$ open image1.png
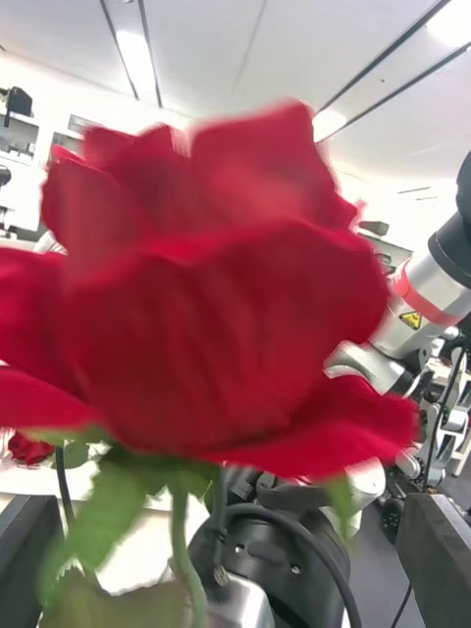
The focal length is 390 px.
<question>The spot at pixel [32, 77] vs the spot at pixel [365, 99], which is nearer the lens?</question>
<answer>the spot at pixel [365, 99]</answer>
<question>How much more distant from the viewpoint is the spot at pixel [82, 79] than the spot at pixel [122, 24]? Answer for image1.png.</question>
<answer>about 1.34 metres</answer>
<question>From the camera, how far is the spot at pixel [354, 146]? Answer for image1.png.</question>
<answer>about 4.45 metres</answer>
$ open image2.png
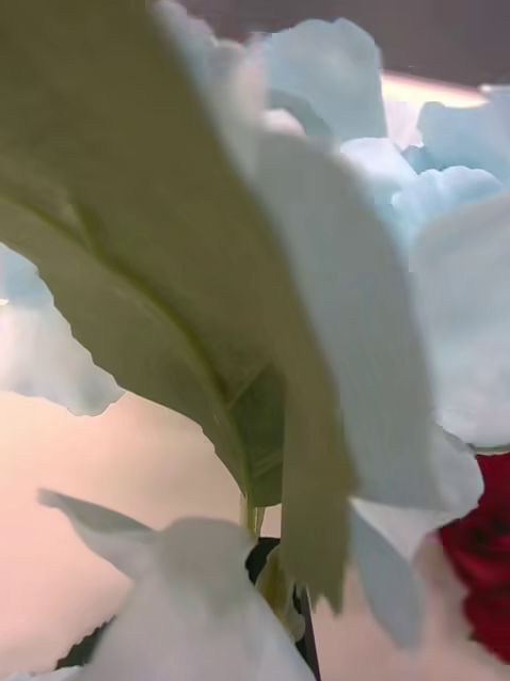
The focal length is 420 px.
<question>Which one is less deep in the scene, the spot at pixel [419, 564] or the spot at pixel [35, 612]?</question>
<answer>the spot at pixel [35, 612]</answer>
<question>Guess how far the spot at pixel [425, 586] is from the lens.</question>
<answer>about 0.20 metres</answer>
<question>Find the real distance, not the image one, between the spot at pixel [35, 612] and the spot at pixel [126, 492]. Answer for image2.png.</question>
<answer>about 0.06 metres</answer>
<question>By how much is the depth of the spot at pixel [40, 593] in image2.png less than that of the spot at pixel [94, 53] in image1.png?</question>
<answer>3.90 metres</answer>
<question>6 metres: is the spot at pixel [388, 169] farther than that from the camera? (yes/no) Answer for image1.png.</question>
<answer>no</answer>
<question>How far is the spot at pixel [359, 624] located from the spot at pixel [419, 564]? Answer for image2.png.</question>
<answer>about 0.04 metres</answer>
